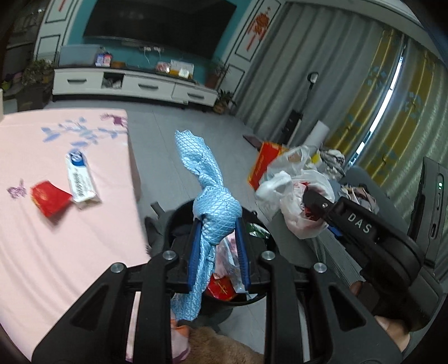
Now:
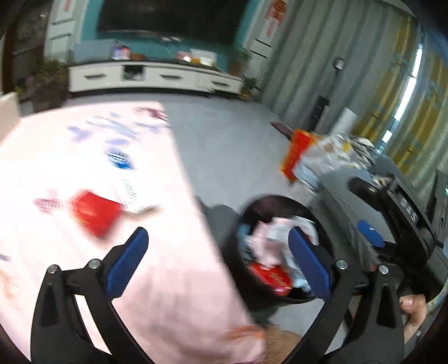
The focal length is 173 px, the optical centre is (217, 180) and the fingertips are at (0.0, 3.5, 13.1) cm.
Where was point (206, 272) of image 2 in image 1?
[134, 260]
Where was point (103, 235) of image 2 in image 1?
[55, 220]
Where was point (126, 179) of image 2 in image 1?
[77, 175]
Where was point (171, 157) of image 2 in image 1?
[121, 160]
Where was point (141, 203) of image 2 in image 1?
[86, 195]
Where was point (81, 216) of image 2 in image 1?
[37, 199]
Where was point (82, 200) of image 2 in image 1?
[40, 187]
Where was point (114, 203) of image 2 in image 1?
[65, 193]
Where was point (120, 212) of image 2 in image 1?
[69, 201]
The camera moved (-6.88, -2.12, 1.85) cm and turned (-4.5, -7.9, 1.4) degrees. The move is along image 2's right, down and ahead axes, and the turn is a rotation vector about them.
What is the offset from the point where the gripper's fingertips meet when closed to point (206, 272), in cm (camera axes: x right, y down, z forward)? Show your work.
In image 1: (134, 260)
Lens distortion: too large to triangulate
Estimated depth ~ 19.8 cm
Right of the camera ~ -1.5 cm
Down from the camera ~ 11.8 cm
Offset = (right, down, depth) - fingertips = (-1.5, 11.8, 19.8) - (0.0, 3.5, 13.1) = (-1.5, 8.3, 6.7) cm
Would the fingertips close on that exact spot? no
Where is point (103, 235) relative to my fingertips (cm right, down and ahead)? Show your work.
In image 1: (55, 220)
Lens distortion: too large to triangulate
Estimated depth ~ 18.3 cm
Right of the camera ~ -15.1 cm
Down from the camera ~ 7.4 cm
Offset = (right, down, depth) - fingertips = (-15.1, 7.4, 18.3) - (0.0, 3.5, 13.1) = (-15.1, 3.9, 5.2) cm
Would the fingertips close on that exact spot? no
